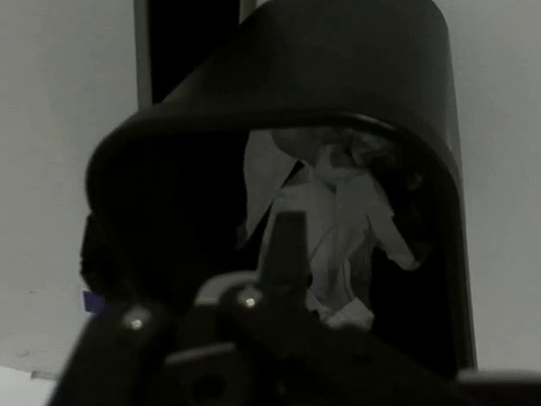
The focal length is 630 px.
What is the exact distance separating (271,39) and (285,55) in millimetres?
25

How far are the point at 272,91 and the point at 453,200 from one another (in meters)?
0.067

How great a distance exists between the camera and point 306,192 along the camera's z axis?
31.6cm

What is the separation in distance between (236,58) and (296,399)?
16.6 cm

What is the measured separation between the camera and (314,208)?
1.048ft

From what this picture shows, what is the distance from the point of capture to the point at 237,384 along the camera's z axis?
119 millimetres

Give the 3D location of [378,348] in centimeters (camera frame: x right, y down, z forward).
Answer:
(1.6, 2.2, 9.4)

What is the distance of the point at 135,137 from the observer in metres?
0.211

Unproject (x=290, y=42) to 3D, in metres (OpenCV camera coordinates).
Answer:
(0.008, -0.062, 0.242)

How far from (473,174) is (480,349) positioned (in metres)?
0.159

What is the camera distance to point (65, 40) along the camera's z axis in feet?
1.312

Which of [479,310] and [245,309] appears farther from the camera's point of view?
[479,310]

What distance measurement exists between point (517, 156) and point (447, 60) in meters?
0.118

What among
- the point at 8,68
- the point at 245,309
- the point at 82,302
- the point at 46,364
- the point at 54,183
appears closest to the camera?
the point at 245,309

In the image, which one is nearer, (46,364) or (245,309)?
(245,309)

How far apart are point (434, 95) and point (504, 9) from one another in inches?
5.26

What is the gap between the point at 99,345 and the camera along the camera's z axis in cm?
10.6

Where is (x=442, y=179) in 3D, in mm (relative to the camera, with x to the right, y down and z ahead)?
(51, -7, 182)

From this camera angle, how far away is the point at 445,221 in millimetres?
195

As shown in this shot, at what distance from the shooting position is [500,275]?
0.414m

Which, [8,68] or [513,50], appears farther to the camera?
[8,68]

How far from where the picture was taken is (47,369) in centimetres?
62.5

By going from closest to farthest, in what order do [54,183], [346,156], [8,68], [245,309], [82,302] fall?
1. [245,309]
2. [346,156]
3. [8,68]
4. [54,183]
5. [82,302]
